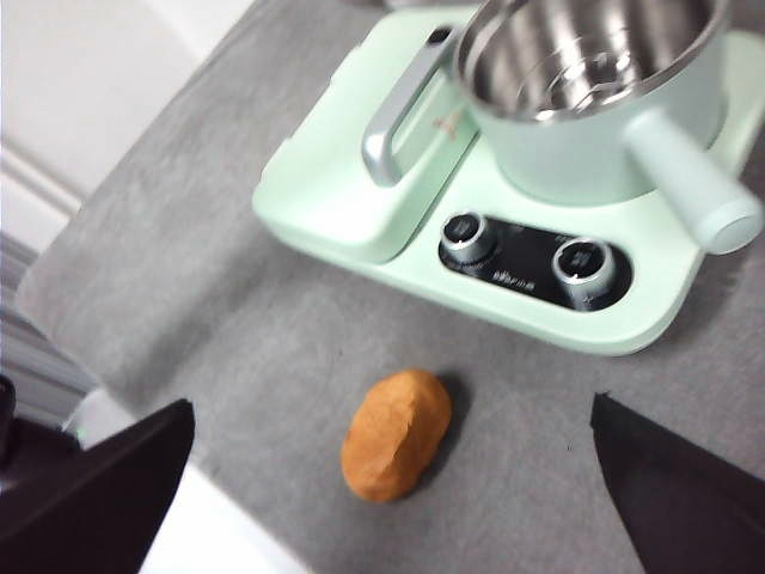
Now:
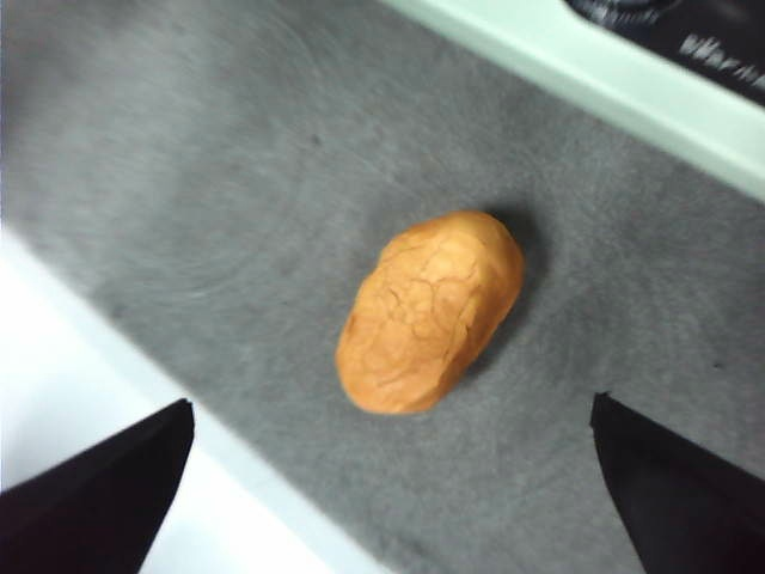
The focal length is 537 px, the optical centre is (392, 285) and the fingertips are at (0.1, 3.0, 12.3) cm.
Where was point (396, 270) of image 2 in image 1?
[372, 401]
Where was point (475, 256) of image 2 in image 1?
[410, 386]
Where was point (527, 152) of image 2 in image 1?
[454, 344]
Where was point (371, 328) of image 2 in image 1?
[358, 435]
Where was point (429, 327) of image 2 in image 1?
[388, 427]
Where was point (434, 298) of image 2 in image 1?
[390, 412]
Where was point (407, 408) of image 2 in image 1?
[378, 480]
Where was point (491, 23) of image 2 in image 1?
[415, 278]
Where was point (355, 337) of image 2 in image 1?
[350, 442]
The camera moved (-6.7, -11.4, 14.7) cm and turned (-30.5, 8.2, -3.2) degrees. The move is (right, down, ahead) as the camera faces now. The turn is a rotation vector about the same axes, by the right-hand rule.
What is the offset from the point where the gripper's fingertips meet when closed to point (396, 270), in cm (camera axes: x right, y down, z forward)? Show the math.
Match in image 1: (372, 401)
Lens distortion: small
Corrected for the turn = (372, 401) rotated by (30.5, -8.2, 3.2) degrees = (292, 103)
Shift in y = 103 - 270 = -167 px
Pixels from centre = 103 - 285 = -182 px
Depth = (focal length * move down - pixels from centre * move ahead) / shift = (537 * (-11.4) - (-182) * 14.7) / (-167) = (-6121.8 - (-2675.4)) / (-167) = -3446.4 / (-167) = 20.6 cm
Right of the camera = (x - centre x) * depth / focal length = (396 - 392) * 20.6 / 537 = 0.2 cm
Down from the camera = (y - centre y) * depth / focal length = (270 - 285) * 20.6 / 537 = -0.6 cm
From the fingertips = (right, down, depth) - fingertips = (0.2, -0.6, 20.6) - (0.1, 3.0, 12.3) = (0.1, -3.6, 8.3) cm
If I closed now, would that point be between the fingertips? no
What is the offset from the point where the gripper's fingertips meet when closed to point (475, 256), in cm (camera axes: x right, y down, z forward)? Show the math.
Match in image 1: (410, 386)
Lens distortion: small
Corrected for the turn = (410, 386) rotated by (30.5, -8.2, 3.2) degrees = (333, 89)
Shift in y = 89 - 256 = -167 px
Pixels from centre = 89 - 285 = -196 px
Depth = (focal length * move down - pixels from centre * move ahead) / shift = (537 * (-11.4) - (-196) * 14.7) / (-167) = (-6121.8 - (-2881.2)) / (-167) = -3240.6 / (-167) = 19.4 cm
Right of the camera = (x - centre x) * depth / focal length = (475 - 392) * 19.4 / 537 = 3.0 cm
Down from the camera = (y - centre y) * depth / focal length = (256 - 285) * 19.4 / 537 = -1.0 cm
From the fingertips = (right, down, depth) - fingertips = (3.0, -1.0, 19.4) - (0.1, 3.0, 12.3) = (2.9, -4.0, 7.1) cm
If I closed now, would that point be between the fingertips? no
